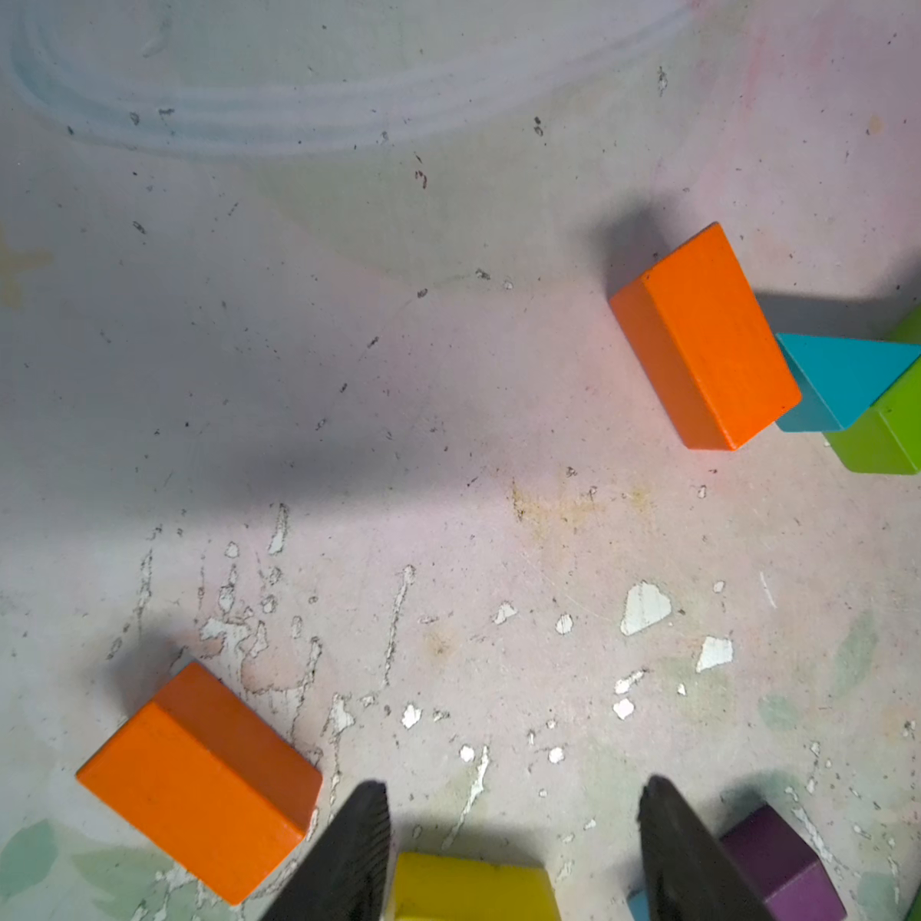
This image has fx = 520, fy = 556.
If I drew a straight line from the glossy orange brick located at column 198, row 772 to the purple cube located at column 776, row 861, how long would it be (centimeters)? Answer in a sentence.
That's roughly 20.1 centimeters.
From end to end, how long is the glossy orange brick located at column 198, row 772 (centimeters)? Answer in a sentence.
It comes to about 5.9 centimeters.
Which one's nearer, the glossy orange brick located at column 198, row 772 or the purple cube located at column 776, row 861? Answer in a sentence.
The glossy orange brick is the nearer one.
